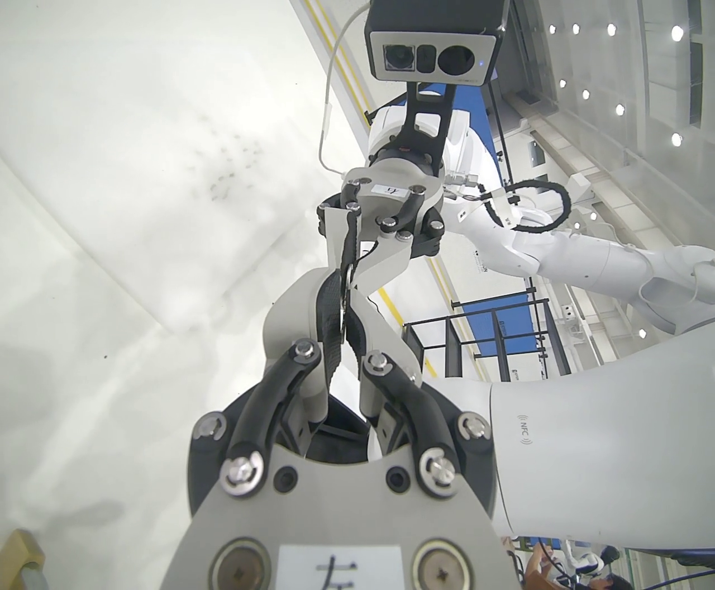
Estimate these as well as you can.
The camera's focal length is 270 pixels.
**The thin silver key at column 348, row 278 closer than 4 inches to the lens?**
no

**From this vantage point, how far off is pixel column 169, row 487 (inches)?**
7 inches

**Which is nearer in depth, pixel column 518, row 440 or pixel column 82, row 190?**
pixel column 82, row 190

